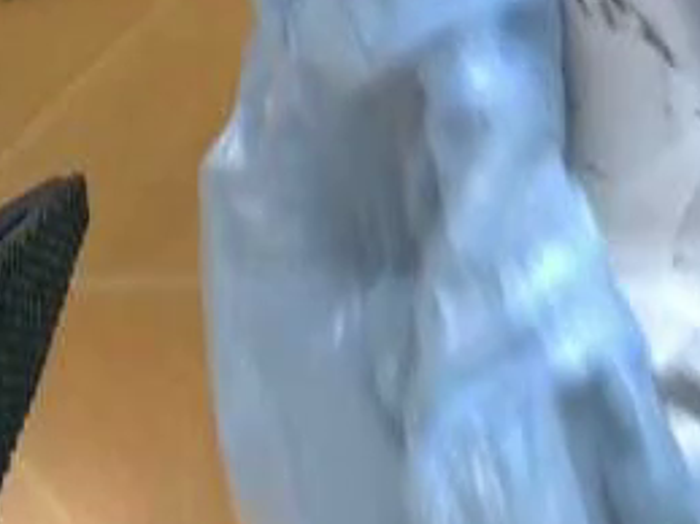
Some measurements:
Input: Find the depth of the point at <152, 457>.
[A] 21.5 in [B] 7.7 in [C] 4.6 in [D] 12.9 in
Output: D
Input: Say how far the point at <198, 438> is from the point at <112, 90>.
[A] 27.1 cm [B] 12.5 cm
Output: B
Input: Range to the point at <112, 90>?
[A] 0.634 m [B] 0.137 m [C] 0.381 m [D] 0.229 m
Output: C
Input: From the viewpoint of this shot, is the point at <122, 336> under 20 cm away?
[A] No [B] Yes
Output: A
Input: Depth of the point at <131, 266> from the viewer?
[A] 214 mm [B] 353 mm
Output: B
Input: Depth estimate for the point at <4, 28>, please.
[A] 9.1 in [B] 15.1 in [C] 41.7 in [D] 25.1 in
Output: B
